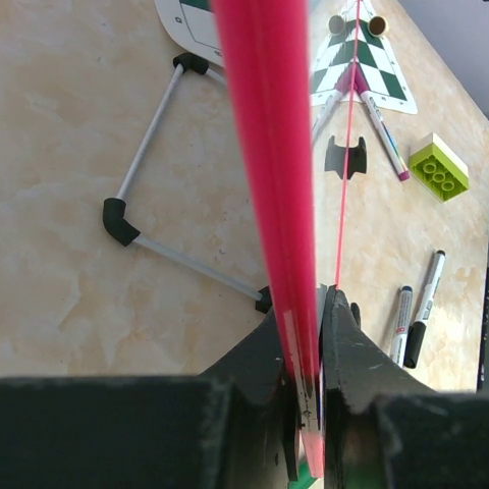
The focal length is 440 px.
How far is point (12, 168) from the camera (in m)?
0.207
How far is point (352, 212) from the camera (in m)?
0.374
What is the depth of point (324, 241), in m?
0.330
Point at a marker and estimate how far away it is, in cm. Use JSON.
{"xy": [362, 87], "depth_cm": 46.3}
